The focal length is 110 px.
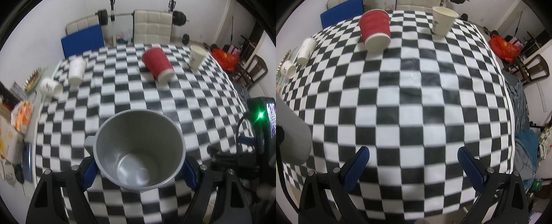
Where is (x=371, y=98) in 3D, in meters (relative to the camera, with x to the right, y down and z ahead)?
(-0.082, -0.036, 0.193)

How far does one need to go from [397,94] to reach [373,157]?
127 millimetres

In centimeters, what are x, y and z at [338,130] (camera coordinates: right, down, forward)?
(-14.9, 2.7, 17.5)

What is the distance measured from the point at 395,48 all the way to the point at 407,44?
0.031 m

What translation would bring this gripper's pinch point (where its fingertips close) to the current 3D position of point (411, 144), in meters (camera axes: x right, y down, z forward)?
(-0.005, 0.013, 0.057)

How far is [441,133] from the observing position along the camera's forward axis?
194 mm

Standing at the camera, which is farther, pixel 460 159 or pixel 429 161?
pixel 429 161

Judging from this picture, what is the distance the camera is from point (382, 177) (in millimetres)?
169

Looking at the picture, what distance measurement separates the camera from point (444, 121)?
19.9 cm

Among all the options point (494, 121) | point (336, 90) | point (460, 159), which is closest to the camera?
point (460, 159)

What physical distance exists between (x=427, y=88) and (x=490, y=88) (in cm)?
18.9

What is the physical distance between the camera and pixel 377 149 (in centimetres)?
17.9

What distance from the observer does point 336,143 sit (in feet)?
0.558

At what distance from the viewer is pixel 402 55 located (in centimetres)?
21.6

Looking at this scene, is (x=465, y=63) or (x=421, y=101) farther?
(x=465, y=63)

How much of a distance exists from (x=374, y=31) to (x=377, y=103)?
0.155m

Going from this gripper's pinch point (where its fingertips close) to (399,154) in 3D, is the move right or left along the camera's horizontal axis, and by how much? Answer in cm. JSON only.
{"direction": "left", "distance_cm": 2.6}

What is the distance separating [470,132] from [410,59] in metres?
0.206

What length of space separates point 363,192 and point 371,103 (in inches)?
7.26

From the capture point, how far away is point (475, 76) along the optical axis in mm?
229

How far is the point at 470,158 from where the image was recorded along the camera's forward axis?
84 millimetres

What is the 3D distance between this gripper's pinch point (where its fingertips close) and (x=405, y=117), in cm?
7.5

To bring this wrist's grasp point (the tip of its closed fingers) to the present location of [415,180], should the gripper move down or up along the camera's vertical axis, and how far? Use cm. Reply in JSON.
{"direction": "down", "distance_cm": 8.3}

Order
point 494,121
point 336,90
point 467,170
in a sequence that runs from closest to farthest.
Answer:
point 467,170 < point 336,90 < point 494,121

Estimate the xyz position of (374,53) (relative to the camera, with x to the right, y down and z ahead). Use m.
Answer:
(-0.093, -0.156, 0.212)

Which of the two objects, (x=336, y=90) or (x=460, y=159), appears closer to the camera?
(x=460, y=159)

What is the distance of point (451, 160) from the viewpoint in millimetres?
188
